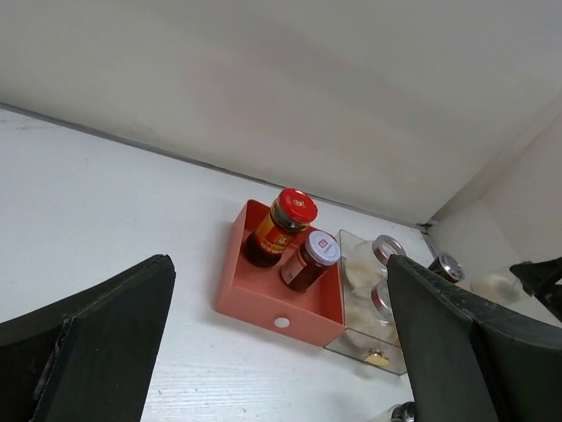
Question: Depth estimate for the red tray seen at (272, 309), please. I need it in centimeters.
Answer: 53.9 cm

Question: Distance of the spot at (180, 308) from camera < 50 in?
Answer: Yes

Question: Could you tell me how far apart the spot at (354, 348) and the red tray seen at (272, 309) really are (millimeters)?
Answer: 159 mm

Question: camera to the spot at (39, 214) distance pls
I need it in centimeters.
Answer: 51.5 cm

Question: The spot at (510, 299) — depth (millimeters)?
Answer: 662 mm

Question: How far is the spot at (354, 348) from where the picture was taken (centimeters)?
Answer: 59.8 cm

